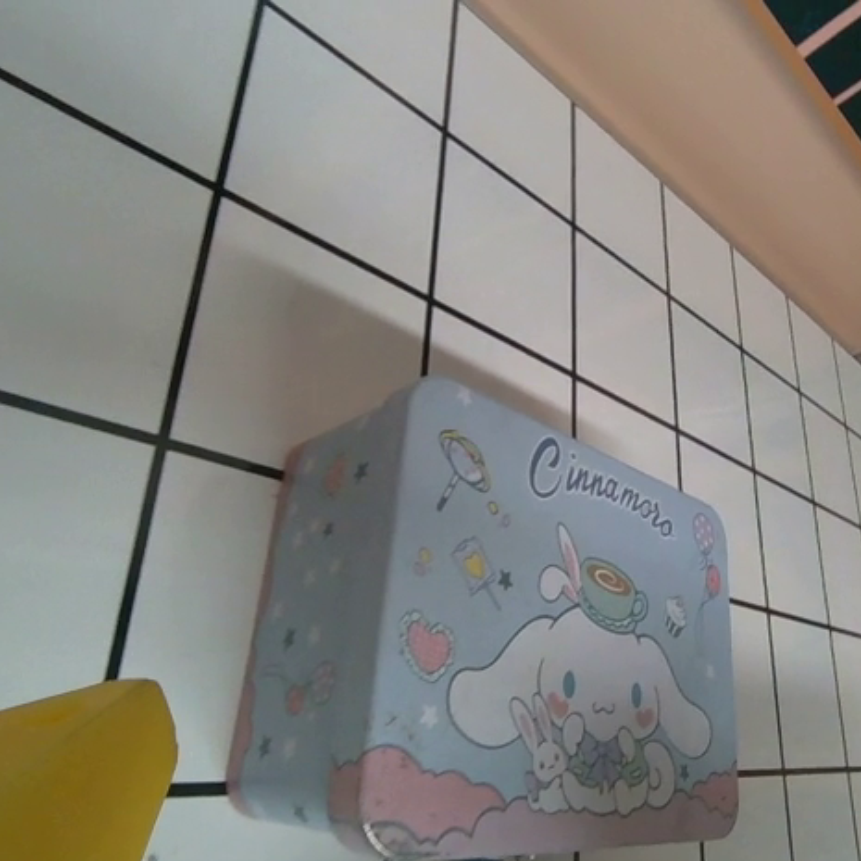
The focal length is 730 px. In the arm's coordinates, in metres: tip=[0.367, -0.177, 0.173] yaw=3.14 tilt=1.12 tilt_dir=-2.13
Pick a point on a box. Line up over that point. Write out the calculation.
Box: at (545, 648)
Spot straight below the gripper: (87, 737)
Offset right in the picture: about 0.098 m
Offset up in the picture: about 0.026 m
Picture right, in the arm's axes = (cos(yaw), sin(yaw)) = (cos(3.14), sin(3.14)) = (-1.000, 0.002)
Picture up, in the arm's axes = (-sin(yaw), cos(yaw)) = (-0.002, -1.000)
Move = offset right * picture right + offset up * picture up = 0.098 * (-1.000, 0.002) + 0.026 * (-0.002, -1.000) = (-0.098, -0.026) m
Target = tip + move = (0.367, -0.177) + (-0.098, -0.026) = (0.269, -0.203) m
Distance to move = sqrt((-0.098)^2 + (-0.026)^2) = 0.101 m
Lined up before moving (within 0.02 m)? 0.101 >= 0.02, so no
